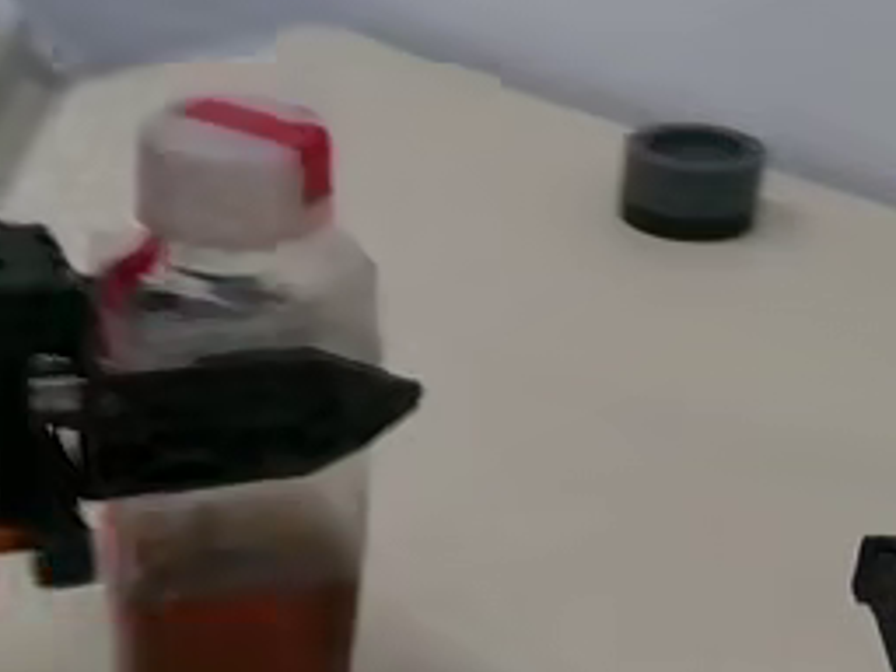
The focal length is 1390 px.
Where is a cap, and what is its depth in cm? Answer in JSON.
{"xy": [232, 173], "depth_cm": 24.4}
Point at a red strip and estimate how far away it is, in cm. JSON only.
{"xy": [302, 138], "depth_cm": 24.9}
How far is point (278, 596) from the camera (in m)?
0.30
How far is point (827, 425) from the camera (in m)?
0.48
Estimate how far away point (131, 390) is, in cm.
25.6
